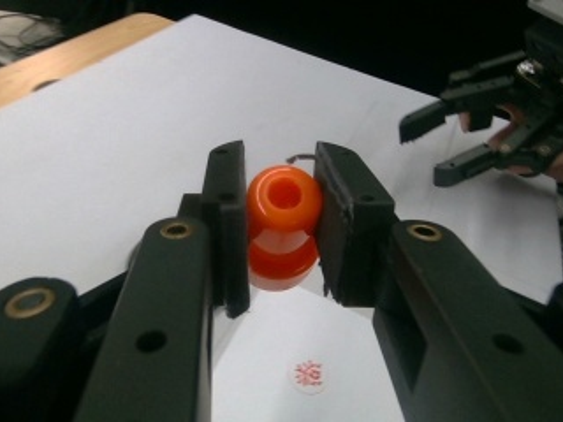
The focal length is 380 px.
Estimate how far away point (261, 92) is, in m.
0.436
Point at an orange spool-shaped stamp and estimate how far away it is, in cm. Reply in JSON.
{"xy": [285, 199], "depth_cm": 10.5}
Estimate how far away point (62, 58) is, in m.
0.471
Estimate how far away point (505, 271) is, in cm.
29.6
